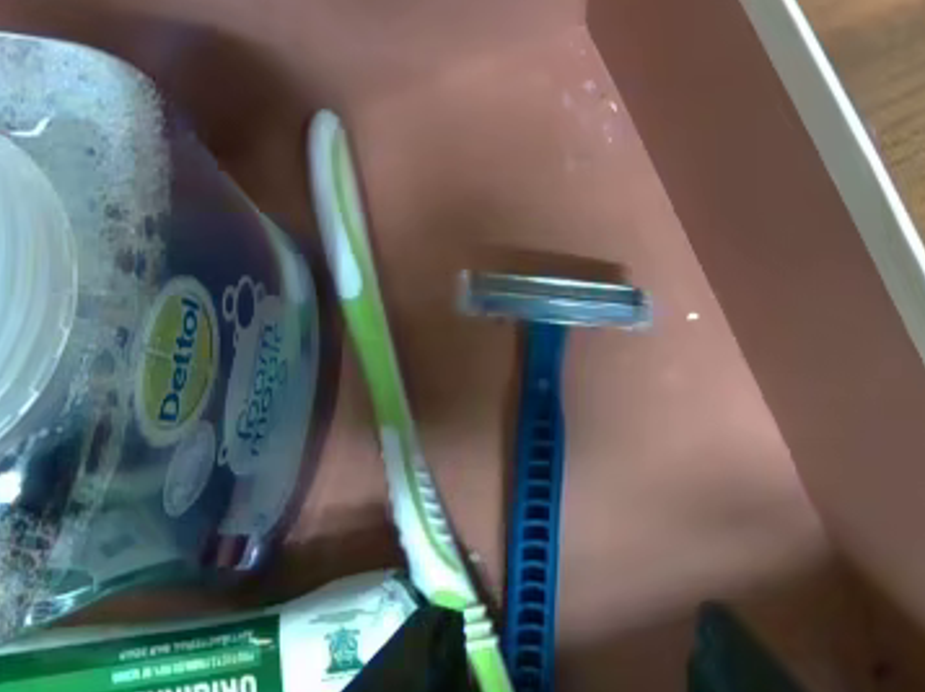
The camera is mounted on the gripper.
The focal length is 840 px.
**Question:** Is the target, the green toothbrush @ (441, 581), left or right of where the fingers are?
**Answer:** Left

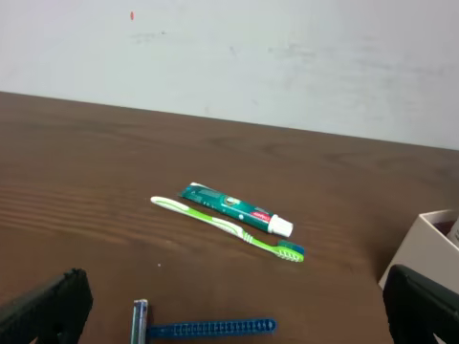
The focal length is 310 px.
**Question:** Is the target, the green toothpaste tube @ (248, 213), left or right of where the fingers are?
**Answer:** Right

